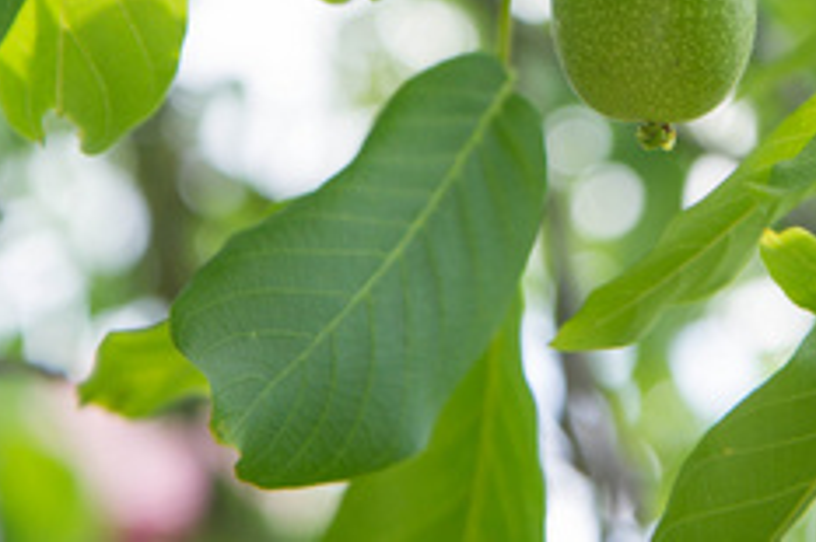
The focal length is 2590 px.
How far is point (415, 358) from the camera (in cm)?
47.7
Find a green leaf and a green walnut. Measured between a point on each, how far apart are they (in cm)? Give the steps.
Green leaf: at (372, 284), depth ≈ 48.2 cm
Green walnut: at (653, 5), depth ≈ 47.8 cm
Offset in the image plane ≈ 7.4 cm
Depth offset = 48.2 - 47.8 = 0.4 cm
Distance = √(offset in the image plane² + depth offset²) = √(7.4² + 0.4²) = 7.4 cm
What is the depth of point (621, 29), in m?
0.480
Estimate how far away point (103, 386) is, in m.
0.560
